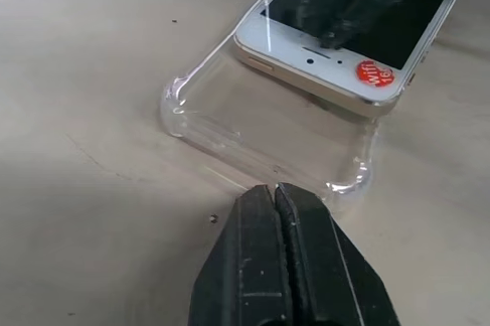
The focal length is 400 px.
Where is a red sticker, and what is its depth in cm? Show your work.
Location: (373, 74)
Edge pixels: (358, 67), (391, 82)
Span in the image = sqrt((391 - 358)**2 + (82 - 67)**2) = 36 px
True span ~ 1.1 cm
Distance from the camera = focal length * true span / span in the image = 400 * 1.1 / 36 = 12.2 cm
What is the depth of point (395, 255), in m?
0.099
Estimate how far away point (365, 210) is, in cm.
10.6
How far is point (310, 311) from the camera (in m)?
0.058
